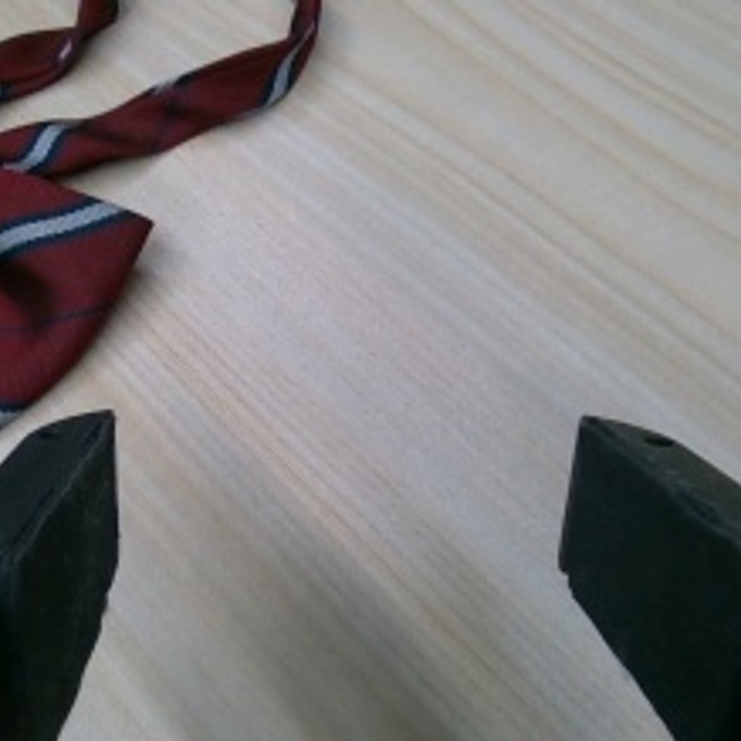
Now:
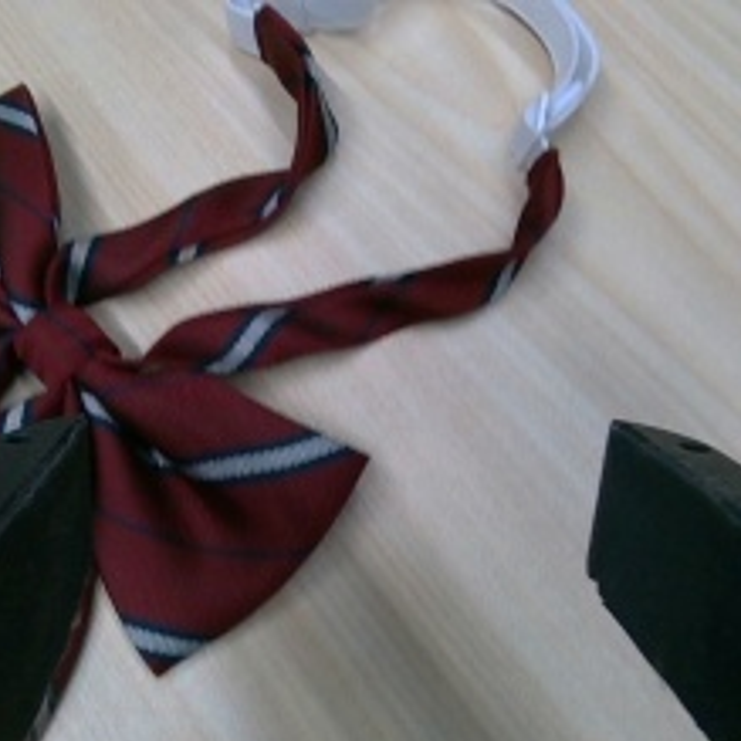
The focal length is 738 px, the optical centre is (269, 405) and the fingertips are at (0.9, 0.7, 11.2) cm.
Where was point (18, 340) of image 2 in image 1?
out of view
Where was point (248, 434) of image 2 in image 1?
[38, 205]
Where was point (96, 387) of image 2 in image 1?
out of view
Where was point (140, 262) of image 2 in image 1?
out of view
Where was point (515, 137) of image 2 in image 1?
out of view
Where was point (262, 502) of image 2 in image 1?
[56, 266]
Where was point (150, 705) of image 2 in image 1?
out of view
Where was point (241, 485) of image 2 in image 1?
[36, 249]
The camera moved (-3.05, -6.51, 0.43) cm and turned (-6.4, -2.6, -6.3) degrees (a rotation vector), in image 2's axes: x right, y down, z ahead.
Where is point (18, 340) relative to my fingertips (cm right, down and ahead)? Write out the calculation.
Same point in image 1: out of view, so can't triangulate
Depth: about 14.7 cm
Right of the camera = (x - centre x) * depth / focal length = (18 - 269) * 14.7 / 738 = -5.0 cm
Down from the camera = (y - centre y) * depth / focal length = (340 - 405) * 14.7 / 738 = -1.3 cm
From the fingertips = (right, down, depth) - fingertips = (-5.0, -1.3, 14.7) - (0.9, 0.7, 11.2) = (-5.9, -2.0, 3.5) cm
Would closing now pinch that exact spot? no
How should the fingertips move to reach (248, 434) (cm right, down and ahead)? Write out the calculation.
Same point in image 1: (38, 205)
Lens distortion: small
Without the rotation = (38, 205) rotated by (6.4, 2.6, 6.3) degrees = (94, 93)
Parallax in y = 93 - 434 = -341 px
Pixels from centre = 93 - 405 = -312 px
Depth = (focal length * move down - pixels from centre * move ahead) / parallax = (738 * (-6.51) - (-312) * 0.43) / (-341) = (-4804.38 - (-134.16)) / (-341) = -4670.22 / (-341) = 13.7 cm
Right of the camera = (x - centre x) * depth / focal length = (248 - 269) * 13.7 / 738 = -0.4 cm
Down from the camera = (y - centre y) * depth / focal length = (434 - 405) * 13.7 / 738 = 0.5 cm
From the fingertips = (right, down, depth) - fingertips = (-0.4, 0.5, 13.7) - (0.9, 0.7, 11.2) = (-1.3, -0.2, 2.5) cm
Would closing now pinch that exact spot? no
